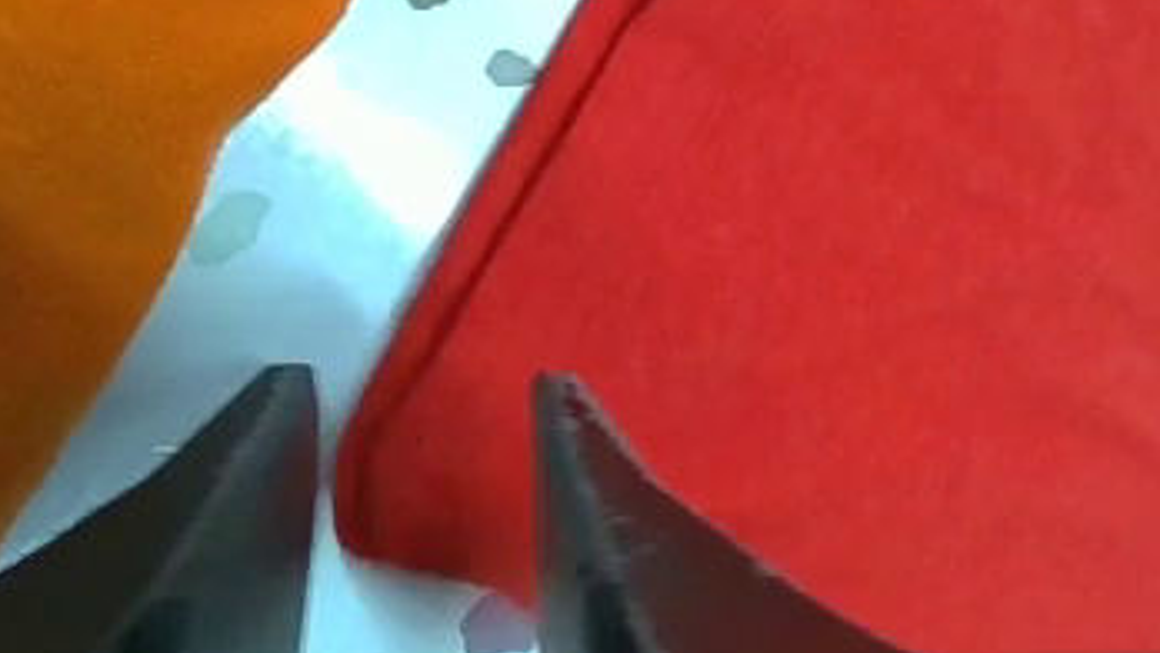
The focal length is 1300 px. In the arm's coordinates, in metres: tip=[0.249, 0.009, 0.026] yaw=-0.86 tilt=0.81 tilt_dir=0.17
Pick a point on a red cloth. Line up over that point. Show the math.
Red cloth: at (1015, 178)
Where the gripper would land: (347, 347)
Gap right in the image ≈ 0.123 m
Gap up in the image ≈ 0.013 m
Image right, in the arm's axes = (cos(yaw), sin(yaw)) = (cos(-0.86), sin(-0.86)) = (0.652, -0.758)
Image up, in the arm's axes = (-sin(yaw), cos(yaw)) = (0.758, 0.652)
Move = gap right × image right + gap up × image up = 0.123 × (0.652, -0.758) + 0.013 × (0.758, 0.652) = (0.090, -0.085) m
Goal = tip + move = (0.249, 0.009) + (0.090, -0.085) = (0.339, -0.076) m
Distance to move = √(0.090² + (-0.085)²) = 0.124 m
Lined up to begin with (within 0.02 m)? 0.124 ≥ 0.02, so no
